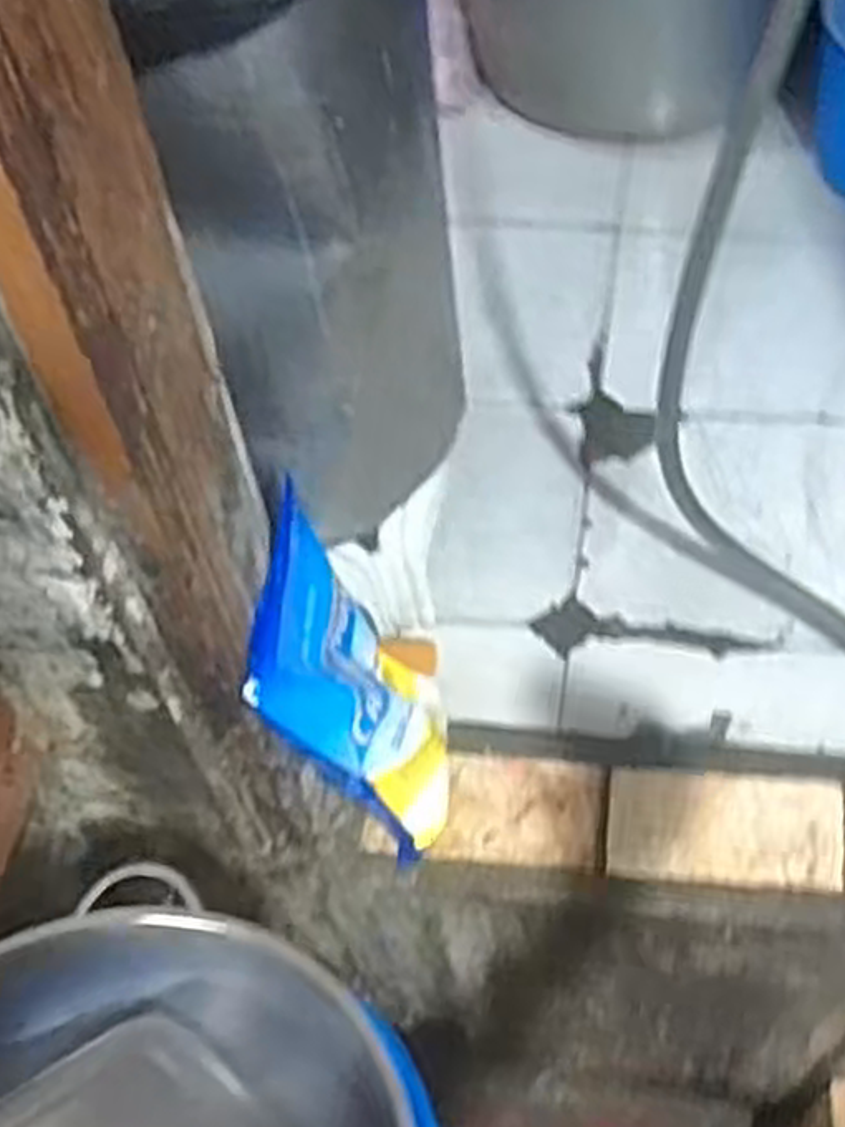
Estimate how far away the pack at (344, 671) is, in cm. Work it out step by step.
Edge pixels: (285, 481), (413, 860)
Actual span ≈ 32.0 cm
Span in pixels = √((413 - 285)² + (860 - 481)²) = 400 px
Focal length ≈ 1250 px
Depth = focal length · actual span / span in pixels = 1250 · 32.0 / 400 = 100.0 cm
